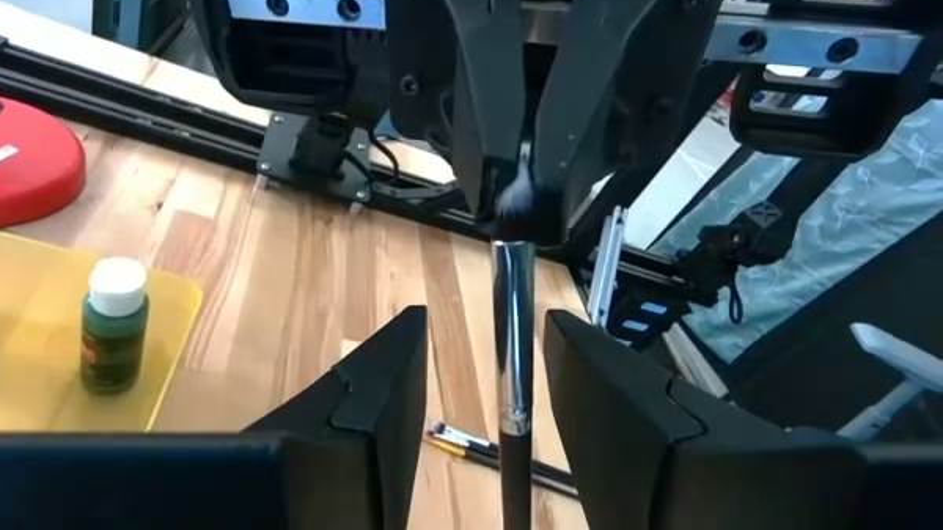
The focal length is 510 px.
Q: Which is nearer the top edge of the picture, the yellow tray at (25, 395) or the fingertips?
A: the fingertips
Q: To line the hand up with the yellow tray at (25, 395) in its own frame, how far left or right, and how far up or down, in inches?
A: left: 10.5 inches and down: 5.3 inches
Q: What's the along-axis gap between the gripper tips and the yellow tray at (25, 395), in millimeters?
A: 163 millimeters
